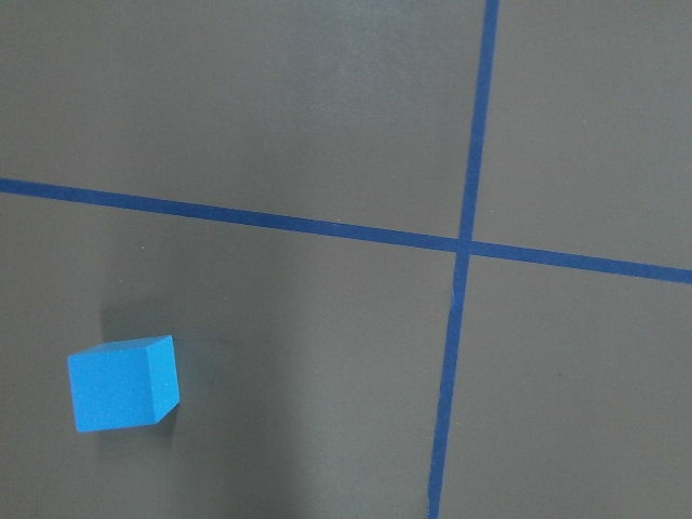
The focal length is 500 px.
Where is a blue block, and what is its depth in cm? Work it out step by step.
Pixel: (123, 381)
Endpoints: (71, 390), (176, 377)
Apparent size = √((176 − 71)² + (390 − 377)²) = 106 px
True size ≈ 6.6 cm
Distance from the camera = focal length × true size / apparent size = 500 × 6.6 / 106 = 31.1 cm
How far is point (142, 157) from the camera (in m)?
0.359
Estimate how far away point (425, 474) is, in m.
0.365
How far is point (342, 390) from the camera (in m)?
0.363
